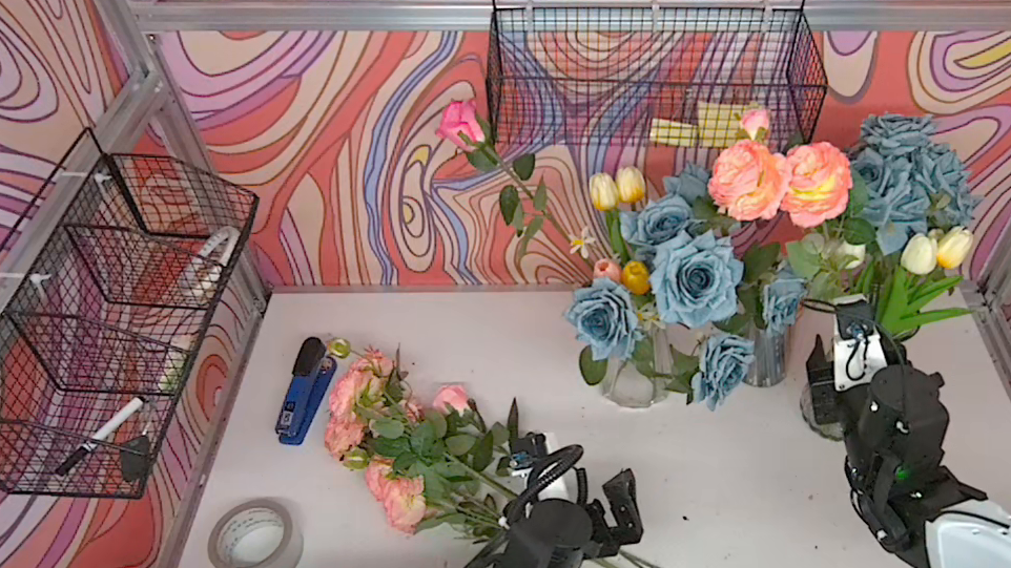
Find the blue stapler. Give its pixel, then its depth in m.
(313, 369), 1.082 m
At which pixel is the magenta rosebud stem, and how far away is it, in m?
(460, 120), 0.834 m
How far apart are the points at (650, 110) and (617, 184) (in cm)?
17.8
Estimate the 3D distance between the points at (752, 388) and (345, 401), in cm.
56.1
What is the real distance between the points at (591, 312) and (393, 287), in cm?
57.8
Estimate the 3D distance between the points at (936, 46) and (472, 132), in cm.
60.5
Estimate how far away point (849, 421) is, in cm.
74.7
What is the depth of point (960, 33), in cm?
96.0
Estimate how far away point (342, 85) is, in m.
1.001
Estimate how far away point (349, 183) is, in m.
1.116
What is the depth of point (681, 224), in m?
0.809
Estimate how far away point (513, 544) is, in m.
0.654
